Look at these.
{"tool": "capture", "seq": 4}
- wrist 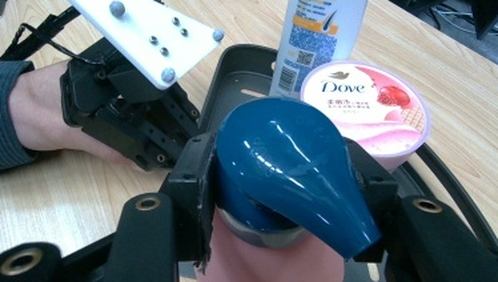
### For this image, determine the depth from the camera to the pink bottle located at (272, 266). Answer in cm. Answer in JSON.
{"result_cm": 9.7}

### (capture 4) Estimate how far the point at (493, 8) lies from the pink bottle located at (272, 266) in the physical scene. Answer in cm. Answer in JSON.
{"result_cm": 174.8}

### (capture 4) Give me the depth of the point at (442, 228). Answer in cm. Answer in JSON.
{"result_cm": 6.3}

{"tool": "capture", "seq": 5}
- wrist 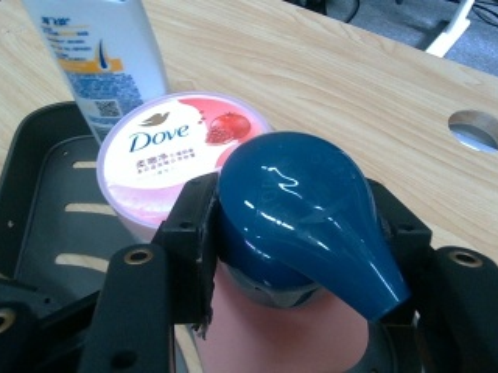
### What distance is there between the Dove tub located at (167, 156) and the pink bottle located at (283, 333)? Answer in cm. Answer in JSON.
{"result_cm": 11.3}

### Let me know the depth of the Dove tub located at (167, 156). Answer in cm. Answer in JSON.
{"result_cm": 18.0}

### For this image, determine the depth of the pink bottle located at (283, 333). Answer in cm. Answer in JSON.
{"result_cm": 10.1}

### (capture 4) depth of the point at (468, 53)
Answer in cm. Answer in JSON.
{"result_cm": 39.5}

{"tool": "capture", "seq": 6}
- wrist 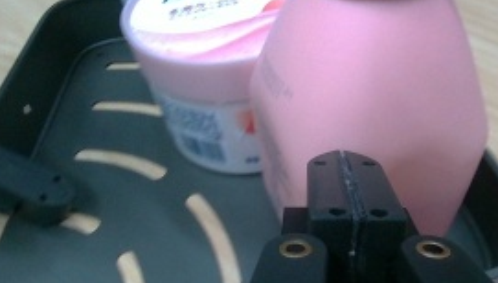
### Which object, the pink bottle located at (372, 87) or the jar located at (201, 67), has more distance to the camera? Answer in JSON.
{"result": "jar"}

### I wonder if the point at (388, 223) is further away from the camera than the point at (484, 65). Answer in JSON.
{"result": false}

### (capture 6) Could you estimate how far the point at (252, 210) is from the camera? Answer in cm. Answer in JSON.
{"result_cm": 19.0}

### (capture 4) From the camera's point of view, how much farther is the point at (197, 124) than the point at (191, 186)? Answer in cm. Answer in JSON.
{"result_cm": 15.8}

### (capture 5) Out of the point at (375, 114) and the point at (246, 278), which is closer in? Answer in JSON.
{"result": "point at (246, 278)"}

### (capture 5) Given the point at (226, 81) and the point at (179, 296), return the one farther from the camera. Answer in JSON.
{"result": "point at (226, 81)"}

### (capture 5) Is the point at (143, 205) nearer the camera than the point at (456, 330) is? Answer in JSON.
{"result": false}

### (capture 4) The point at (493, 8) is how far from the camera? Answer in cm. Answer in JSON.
{"result_cm": 132.0}

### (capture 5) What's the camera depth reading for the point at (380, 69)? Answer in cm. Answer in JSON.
{"result_cm": 33.9}

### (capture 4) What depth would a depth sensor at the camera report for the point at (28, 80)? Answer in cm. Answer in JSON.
{"result_cm": 19.6}

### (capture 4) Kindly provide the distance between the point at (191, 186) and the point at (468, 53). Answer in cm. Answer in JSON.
{"result_cm": 46.3}

